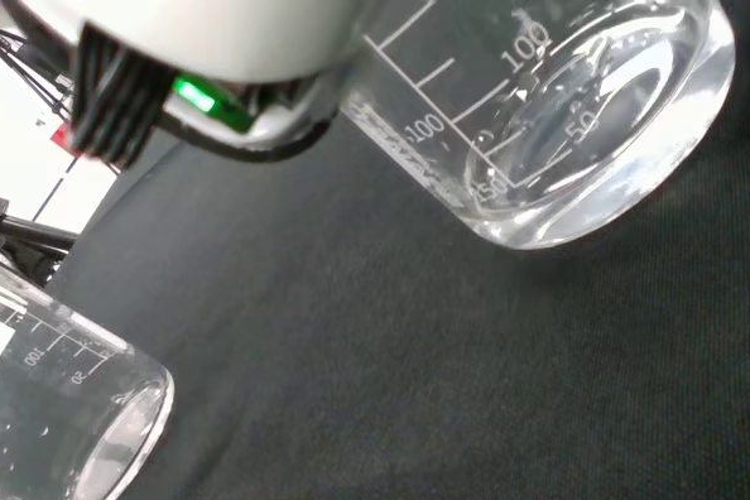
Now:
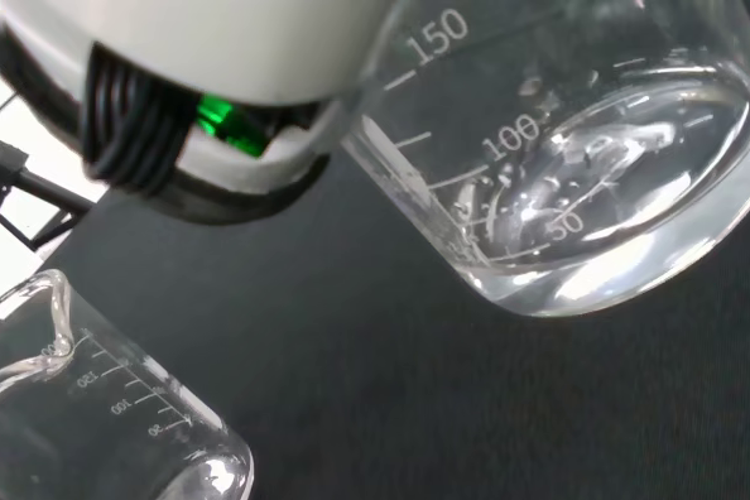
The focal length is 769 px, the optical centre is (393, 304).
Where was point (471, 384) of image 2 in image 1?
[357, 235]
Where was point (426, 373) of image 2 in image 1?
[320, 244]
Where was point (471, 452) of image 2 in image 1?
[353, 294]
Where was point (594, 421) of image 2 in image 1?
hidden
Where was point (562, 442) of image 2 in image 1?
[432, 248]
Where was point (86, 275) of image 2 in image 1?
[65, 292]
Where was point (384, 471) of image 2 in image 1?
[280, 344]
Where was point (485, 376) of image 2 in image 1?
[370, 223]
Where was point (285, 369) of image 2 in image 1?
[208, 295]
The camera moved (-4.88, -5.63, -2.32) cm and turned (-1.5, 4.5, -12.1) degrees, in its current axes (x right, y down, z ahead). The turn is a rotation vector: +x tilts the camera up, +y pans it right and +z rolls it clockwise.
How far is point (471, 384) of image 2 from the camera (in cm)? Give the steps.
Same point in image 1: (357, 235)
Lens distortion: small
Corrected for the turn = (357, 235) rotated by (1.5, -4.5, 12.1) degrees = (314, 202)
Parallax in y = 202 - 384 = -182 px
Pixels from centre = 202 - 304 = -102 px
Depth = (focal length * move down - pixels from centre * move ahead) / parallax = (769 * (-5.63) - (-102) * (-2.32)) / (-182) = (-4329.47 - 236.64) / (-182) = -4566.11 / (-182) = 25.1 cm
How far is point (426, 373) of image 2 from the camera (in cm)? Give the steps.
Same point in image 1: (320, 244)
Lens distortion: small
Corrected for the turn = (320, 244) rotated by (1.5, -4.5, 12.1) degrees = (275, 203)
Parallax in y = 203 - 373 = -170 px
Pixels from centre = 203 - 304 = -101 px
Depth = (focal length * move down - pixels from centre * move ahead) / parallax = (769 * (-5.63) - (-101) * (-2.32)) / (-170) = (-4329.47 - 234.32) / (-170) = -4563.79 / (-170) = 26.8 cm
